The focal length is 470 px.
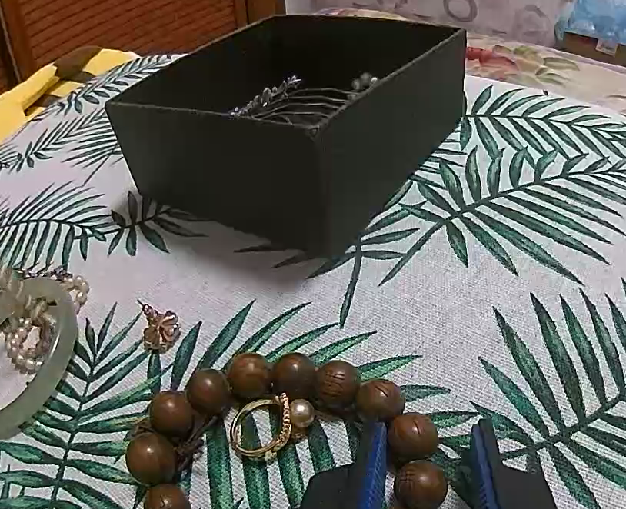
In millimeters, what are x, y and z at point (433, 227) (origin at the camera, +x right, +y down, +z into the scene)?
(48, -11, 189)

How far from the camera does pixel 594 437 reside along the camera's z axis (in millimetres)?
111

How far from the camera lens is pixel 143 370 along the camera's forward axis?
0.16m

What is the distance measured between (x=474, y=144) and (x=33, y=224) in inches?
10.18

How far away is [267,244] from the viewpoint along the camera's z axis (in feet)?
0.65

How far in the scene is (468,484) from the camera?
0.11 metres

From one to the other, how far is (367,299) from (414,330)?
0.02m

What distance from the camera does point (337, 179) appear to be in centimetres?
16.2

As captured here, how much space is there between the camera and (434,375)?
138 mm

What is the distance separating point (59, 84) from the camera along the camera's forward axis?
0.68 m

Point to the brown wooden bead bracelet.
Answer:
[414,437]

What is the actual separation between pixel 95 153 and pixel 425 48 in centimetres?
22.7

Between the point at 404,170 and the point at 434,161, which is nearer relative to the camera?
the point at 404,170

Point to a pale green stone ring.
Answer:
(17, 355)

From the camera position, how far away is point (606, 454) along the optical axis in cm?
10.6

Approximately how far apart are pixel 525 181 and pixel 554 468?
0.14 meters

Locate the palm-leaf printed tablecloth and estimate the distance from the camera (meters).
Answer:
(584,338), 0.136 meters

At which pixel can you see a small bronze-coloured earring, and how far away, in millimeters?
(159, 331), 168 millimeters

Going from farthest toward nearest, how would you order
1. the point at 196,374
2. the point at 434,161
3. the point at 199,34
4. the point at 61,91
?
the point at 199,34
the point at 61,91
the point at 434,161
the point at 196,374

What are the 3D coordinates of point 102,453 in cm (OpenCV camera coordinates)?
(-7.4, 6.1, 13.7)

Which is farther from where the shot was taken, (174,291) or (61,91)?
(61,91)
